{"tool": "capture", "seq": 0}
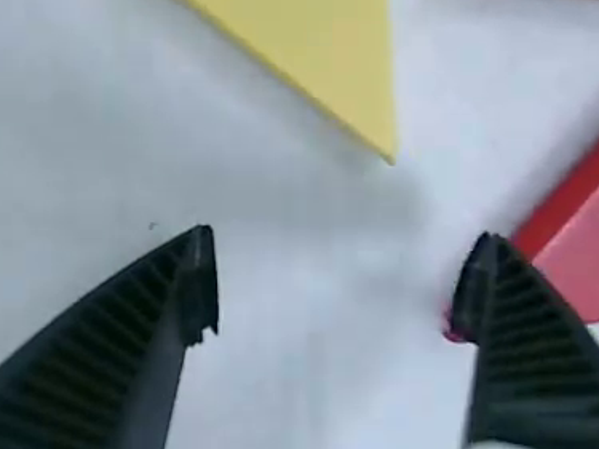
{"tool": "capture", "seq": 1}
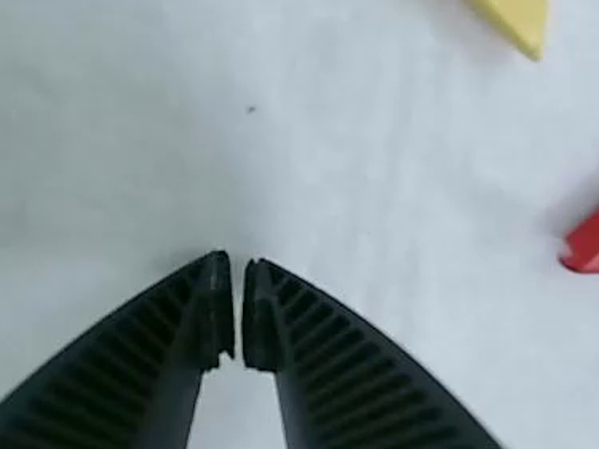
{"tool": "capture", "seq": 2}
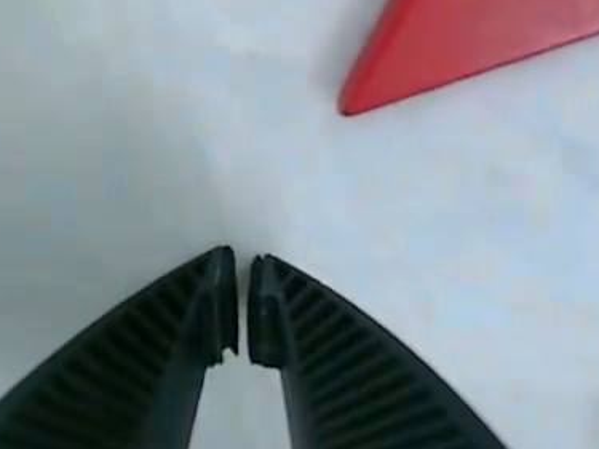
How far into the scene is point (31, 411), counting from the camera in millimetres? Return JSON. {"value_mm": 90}
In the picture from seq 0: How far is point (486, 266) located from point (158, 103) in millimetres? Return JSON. {"value_mm": 60}
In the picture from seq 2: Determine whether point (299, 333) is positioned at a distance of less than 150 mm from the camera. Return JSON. {"value": true}
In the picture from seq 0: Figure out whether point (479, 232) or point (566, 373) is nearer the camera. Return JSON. {"value": "point (566, 373)"}
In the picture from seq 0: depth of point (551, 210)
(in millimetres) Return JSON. {"value_mm": 130}
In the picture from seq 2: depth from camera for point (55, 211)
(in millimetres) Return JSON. {"value_mm": 118}
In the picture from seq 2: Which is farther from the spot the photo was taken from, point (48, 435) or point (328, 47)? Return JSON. {"value": "point (328, 47)"}
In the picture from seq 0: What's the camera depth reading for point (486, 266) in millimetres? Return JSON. {"value_mm": 117}
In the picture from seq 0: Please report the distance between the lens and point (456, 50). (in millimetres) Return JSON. {"value_mm": 124}
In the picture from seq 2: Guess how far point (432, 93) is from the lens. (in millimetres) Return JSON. {"value_mm": 113}
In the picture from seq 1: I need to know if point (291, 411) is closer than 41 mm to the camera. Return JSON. {"value": false}
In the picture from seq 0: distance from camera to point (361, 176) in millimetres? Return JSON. {"value_mm": 128}
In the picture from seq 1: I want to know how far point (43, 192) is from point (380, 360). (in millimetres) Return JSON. {"value_mm": 61}
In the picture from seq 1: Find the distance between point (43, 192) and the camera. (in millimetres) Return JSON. {"value_mm": 118}
